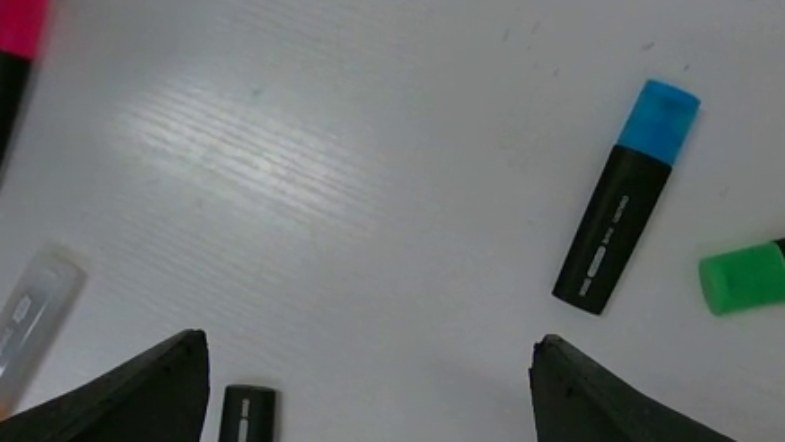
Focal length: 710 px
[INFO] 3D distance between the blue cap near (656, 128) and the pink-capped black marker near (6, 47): 0.300 metres.
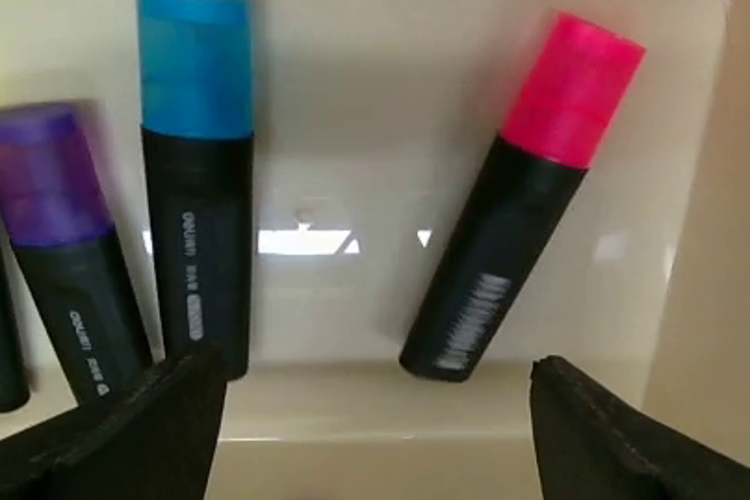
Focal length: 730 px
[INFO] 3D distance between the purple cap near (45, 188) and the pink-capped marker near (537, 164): 0.120 metres.
